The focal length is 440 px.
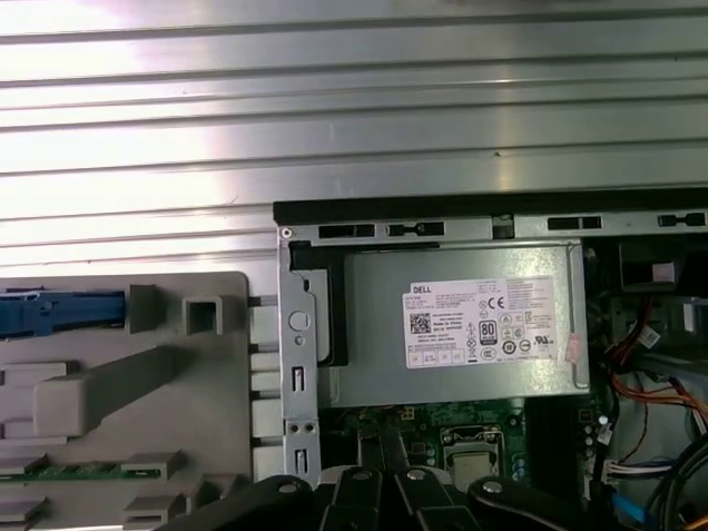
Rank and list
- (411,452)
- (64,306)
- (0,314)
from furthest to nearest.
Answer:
(411,452) → (64,306) → (0,314)

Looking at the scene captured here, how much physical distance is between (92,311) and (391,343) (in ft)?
0.68

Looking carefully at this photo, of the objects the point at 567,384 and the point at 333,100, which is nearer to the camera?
the point at 567,384

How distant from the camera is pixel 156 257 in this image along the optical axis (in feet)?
1.23

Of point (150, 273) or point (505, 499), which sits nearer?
point (505, 499)

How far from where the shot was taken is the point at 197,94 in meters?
0.38

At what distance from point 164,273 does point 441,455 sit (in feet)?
0.90

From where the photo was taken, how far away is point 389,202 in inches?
8.31

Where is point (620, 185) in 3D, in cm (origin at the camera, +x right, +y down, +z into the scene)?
(23.7, -7.1, 38.8)

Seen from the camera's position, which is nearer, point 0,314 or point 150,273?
point 0,314

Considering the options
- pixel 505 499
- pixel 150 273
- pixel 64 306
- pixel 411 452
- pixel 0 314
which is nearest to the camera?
pixel 505 499

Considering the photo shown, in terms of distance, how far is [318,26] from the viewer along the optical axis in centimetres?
38.7

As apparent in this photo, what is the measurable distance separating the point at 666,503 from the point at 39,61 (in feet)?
1.97

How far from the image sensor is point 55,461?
0.36 m

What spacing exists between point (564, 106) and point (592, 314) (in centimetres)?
18.5

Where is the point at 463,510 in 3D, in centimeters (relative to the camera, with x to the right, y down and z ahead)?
(2.3, 5.2, 9.1)

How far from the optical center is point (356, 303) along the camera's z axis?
0.22 metres

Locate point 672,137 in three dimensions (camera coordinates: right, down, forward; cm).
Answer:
(28.5, -11.5, 39.1)

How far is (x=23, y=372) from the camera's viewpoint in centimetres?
35.3

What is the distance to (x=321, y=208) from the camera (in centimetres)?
21.0

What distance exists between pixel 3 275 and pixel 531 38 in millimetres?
504

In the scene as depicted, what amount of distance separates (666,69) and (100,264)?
1.731 ft

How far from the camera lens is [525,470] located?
35.3 cm
